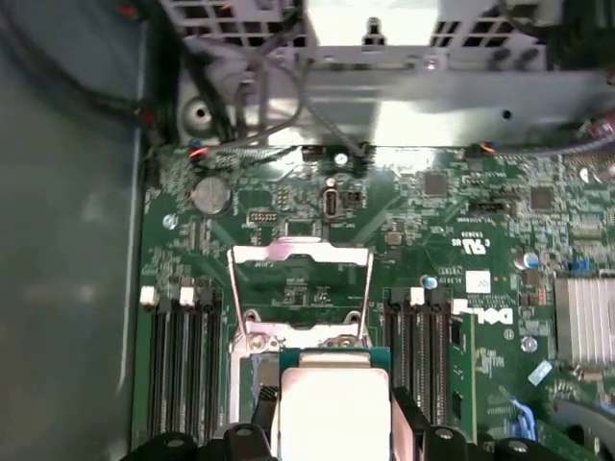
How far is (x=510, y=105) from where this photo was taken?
225 millimetres

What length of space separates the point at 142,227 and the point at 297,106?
0.115 meters

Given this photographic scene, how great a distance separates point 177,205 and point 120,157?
37 millimetres

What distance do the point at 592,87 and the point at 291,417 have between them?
25.0 centimetres

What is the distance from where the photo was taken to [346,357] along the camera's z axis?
0.150 m

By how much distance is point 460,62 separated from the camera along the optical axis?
0.229m

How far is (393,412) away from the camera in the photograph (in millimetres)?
138

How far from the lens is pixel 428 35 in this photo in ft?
0.439

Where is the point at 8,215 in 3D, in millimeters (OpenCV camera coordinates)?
(-99, -6, 124)

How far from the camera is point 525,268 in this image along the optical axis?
0.663ft

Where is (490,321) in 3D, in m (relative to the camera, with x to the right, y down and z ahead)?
(0.097, 0.046, 0.201)

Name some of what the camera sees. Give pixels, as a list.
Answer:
- cpu cover [300, 250]

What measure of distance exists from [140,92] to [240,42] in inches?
2.51

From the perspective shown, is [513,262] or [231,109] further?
[231,109]

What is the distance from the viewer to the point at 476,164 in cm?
20.9

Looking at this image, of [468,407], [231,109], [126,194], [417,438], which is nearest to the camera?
[417,438]

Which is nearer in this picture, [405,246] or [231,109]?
[405,246]

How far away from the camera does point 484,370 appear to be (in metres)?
0.199
